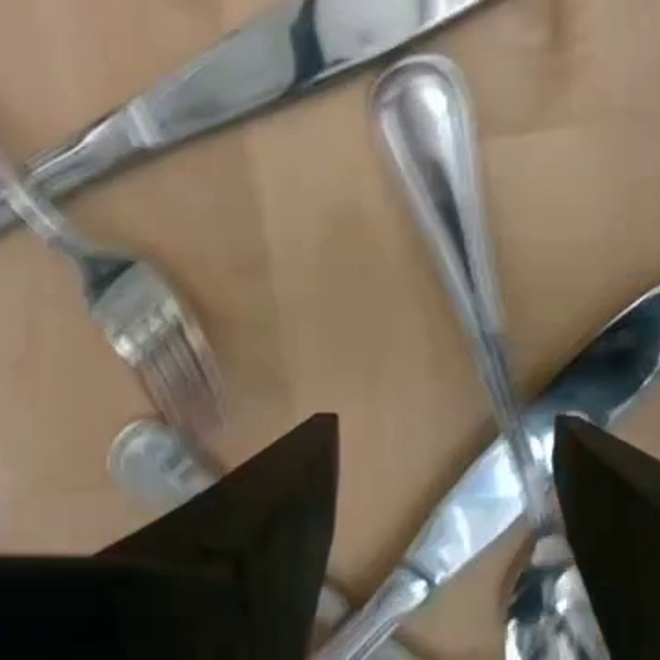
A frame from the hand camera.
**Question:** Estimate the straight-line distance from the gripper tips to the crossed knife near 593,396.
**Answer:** 4.7 cm from the fingertips.

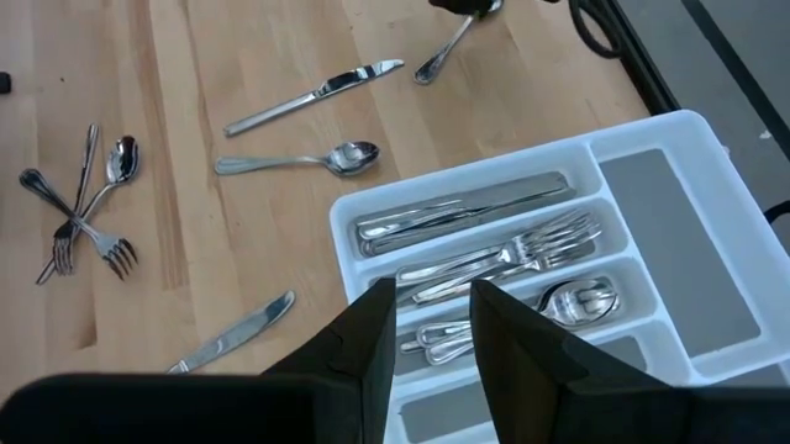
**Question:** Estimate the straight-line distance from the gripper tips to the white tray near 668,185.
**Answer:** 42.7 cm from the fingertips.

